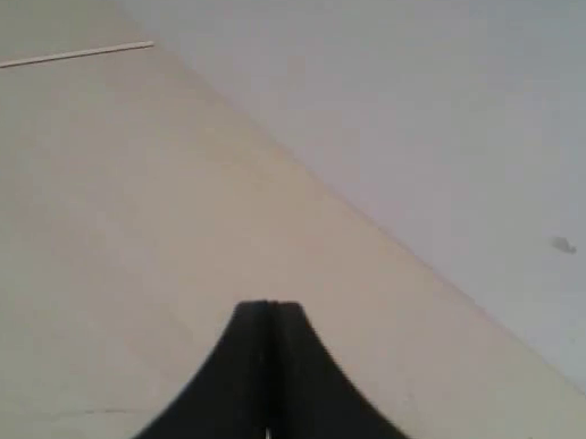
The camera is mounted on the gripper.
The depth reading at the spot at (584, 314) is 62 cm.
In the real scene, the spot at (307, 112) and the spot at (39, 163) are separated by 32 cm, point to point.
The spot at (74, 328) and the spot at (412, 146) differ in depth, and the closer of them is the spot at (74, 328).
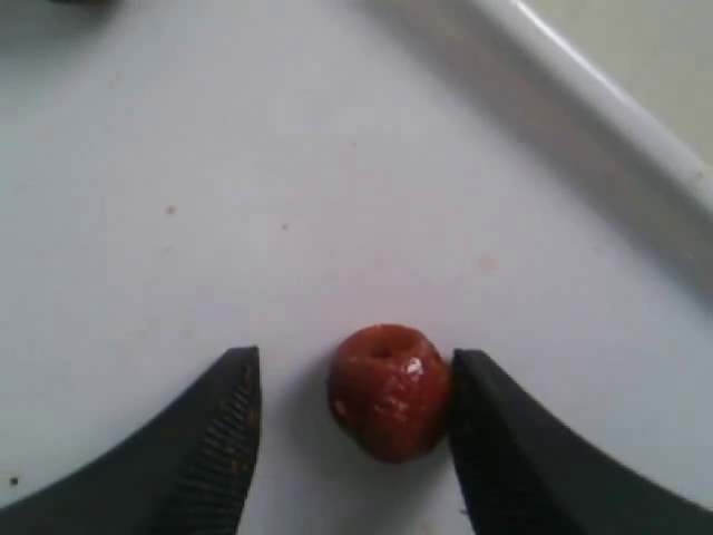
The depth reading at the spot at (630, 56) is 11 cm.
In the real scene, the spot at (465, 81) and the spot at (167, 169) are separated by 7 cm, point to point.
